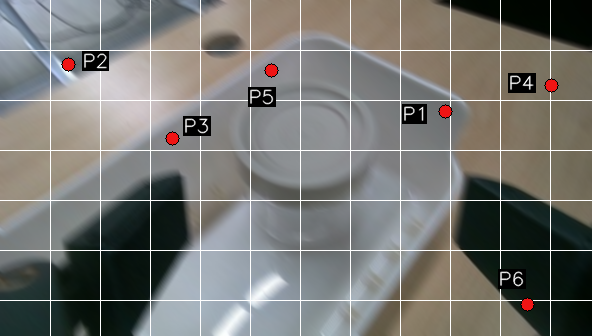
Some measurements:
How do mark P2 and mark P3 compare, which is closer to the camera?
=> mark P3
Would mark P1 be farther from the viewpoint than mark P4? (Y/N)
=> N
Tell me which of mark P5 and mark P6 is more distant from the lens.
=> mark P5
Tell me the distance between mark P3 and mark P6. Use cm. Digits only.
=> 17.1
